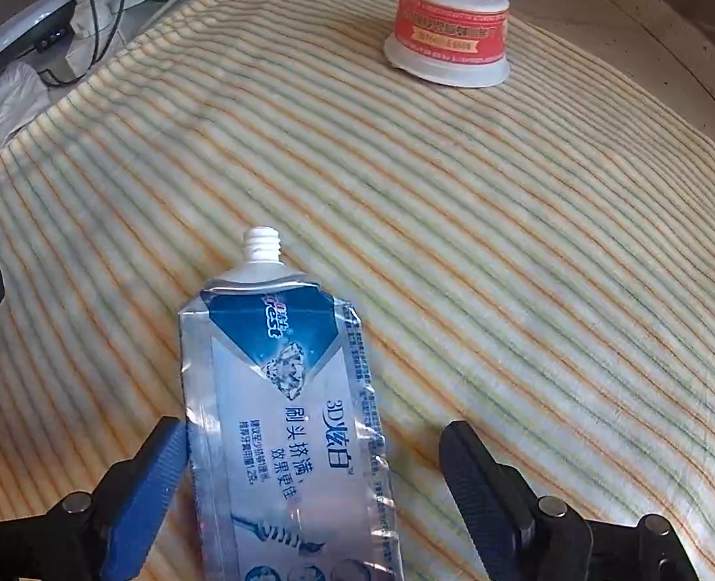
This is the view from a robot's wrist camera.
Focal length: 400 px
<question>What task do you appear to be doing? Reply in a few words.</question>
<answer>Picking up a toothpaste tube</answer>
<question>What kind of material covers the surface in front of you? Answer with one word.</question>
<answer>Fabric</answer>
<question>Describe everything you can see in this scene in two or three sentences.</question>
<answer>A silver and blue toothpaste tube with an uncapped white nozzle lies on a striped cloth, between my two dark gripper fingers. Farther back stands a white container with a red label, partly cut off by the top of the view. Some dark cables and whitish items are in the upper left corner.</answer>
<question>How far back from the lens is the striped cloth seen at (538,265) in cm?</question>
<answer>It's about 13.9 centimetres away.</answer>
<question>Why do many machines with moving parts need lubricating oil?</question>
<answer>Oil reduces friction between the moving parts, so they wear less and stay cooler.</answer>
